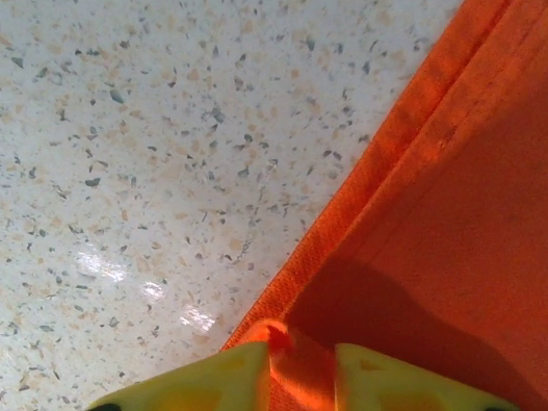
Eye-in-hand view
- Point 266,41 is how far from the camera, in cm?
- 11cm or so.
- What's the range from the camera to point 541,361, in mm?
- It's roughly 114mm from the lens.
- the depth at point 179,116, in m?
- I'd estimate 0.12m.
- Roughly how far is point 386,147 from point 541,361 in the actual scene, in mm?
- About 79mm, straight-line.
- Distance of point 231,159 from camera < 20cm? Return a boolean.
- true
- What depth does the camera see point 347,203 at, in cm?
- Looks like 12cm.
